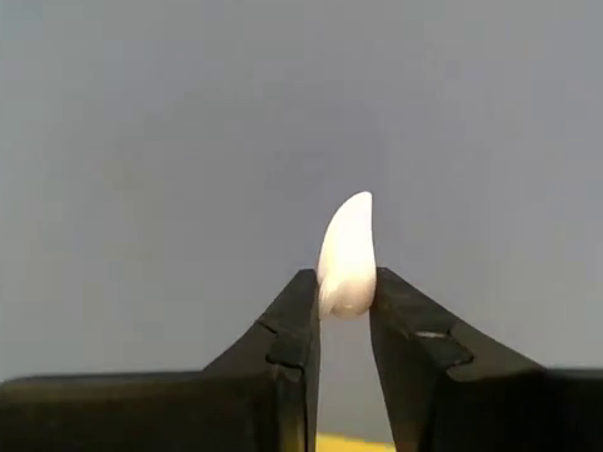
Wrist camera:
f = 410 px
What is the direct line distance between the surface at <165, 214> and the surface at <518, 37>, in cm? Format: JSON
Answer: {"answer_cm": 12.8}
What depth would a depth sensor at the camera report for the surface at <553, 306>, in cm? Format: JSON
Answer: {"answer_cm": 15.0}
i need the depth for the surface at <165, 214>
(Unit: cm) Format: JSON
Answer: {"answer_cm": 13.8}
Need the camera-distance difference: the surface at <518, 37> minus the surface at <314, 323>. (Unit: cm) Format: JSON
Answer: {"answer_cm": 5.3}
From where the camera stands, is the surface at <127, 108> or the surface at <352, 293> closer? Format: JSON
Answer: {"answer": "surface at <352, 293>"}
